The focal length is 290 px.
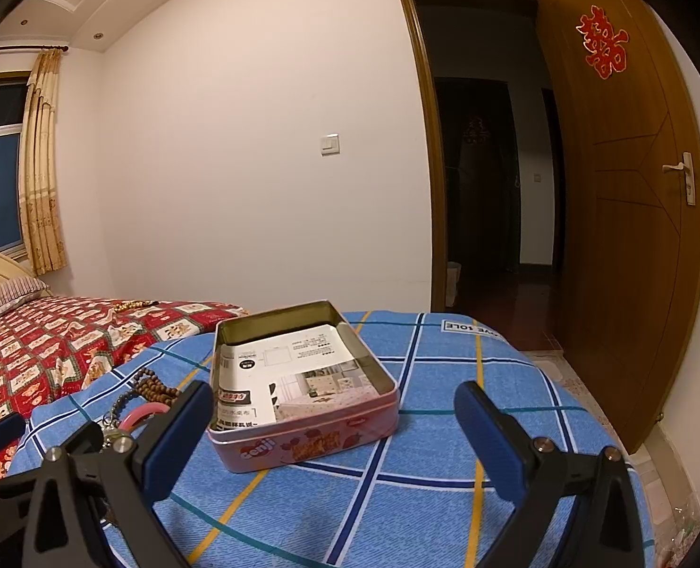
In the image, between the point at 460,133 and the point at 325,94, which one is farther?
the point at 460,133

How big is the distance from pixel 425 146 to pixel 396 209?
1.051ft

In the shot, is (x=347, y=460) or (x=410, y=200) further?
(x=410, y=200)

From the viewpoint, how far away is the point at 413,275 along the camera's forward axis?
4.382 ft

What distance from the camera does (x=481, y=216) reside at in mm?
2587

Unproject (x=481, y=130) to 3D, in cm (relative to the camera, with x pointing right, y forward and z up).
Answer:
(129.5, 233.4, 150.6)

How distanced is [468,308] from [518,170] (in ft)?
5.143

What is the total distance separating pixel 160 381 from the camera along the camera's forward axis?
0.844 feet

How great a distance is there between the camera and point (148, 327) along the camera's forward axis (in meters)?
0.449

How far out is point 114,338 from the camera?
0.384 meters

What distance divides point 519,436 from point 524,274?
126.21 inches

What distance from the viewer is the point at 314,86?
1140 millimetres

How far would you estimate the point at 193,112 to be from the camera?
127.1 cm

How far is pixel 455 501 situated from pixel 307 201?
1.326 meters

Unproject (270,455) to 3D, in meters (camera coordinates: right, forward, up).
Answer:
(-0.057, 0.180, -0.126)

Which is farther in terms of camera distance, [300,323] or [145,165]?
[145,165]

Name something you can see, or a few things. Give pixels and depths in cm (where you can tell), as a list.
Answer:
- open wooden door (633, 225)
- tin (312, 444): 18.9 cm
- beads (154, 388): 24.1 cm

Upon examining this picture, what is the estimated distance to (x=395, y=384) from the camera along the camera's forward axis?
8.27 inches
